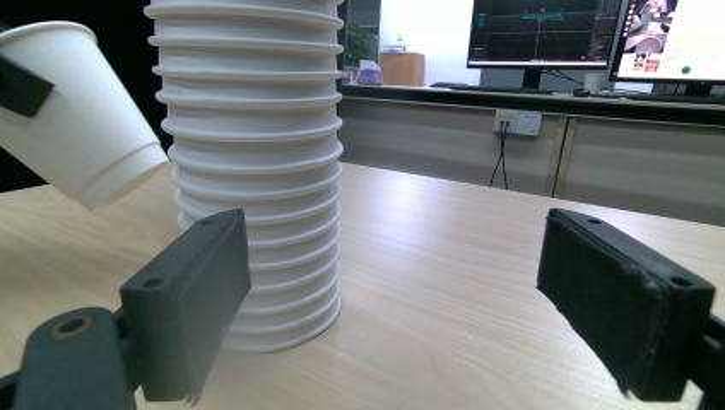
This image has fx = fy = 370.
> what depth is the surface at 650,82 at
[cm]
140
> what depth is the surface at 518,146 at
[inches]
59
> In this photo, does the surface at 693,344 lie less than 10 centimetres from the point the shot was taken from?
Yes
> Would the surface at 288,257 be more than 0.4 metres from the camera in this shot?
No
